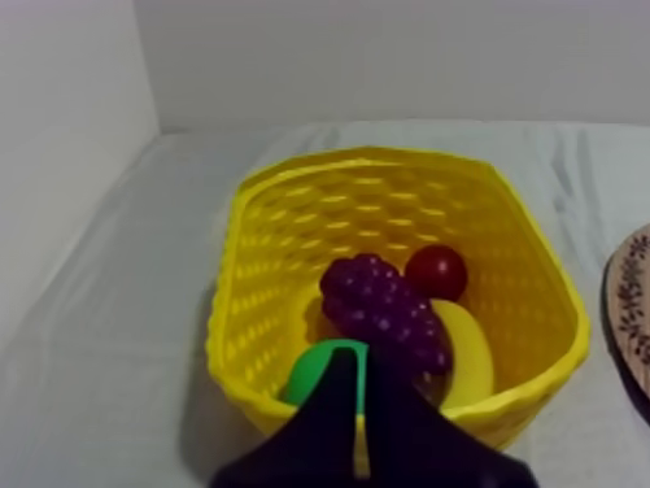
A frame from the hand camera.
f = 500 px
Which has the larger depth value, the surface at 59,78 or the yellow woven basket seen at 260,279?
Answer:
the surface at 59,78
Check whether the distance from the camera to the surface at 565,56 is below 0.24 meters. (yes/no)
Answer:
no
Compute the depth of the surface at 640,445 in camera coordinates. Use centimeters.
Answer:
~25.7 centimeters
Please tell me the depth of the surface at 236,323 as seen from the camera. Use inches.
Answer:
~11.3 inches
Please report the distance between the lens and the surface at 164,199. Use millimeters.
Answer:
~575 millimeters
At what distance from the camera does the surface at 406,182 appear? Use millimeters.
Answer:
~377 millimeters
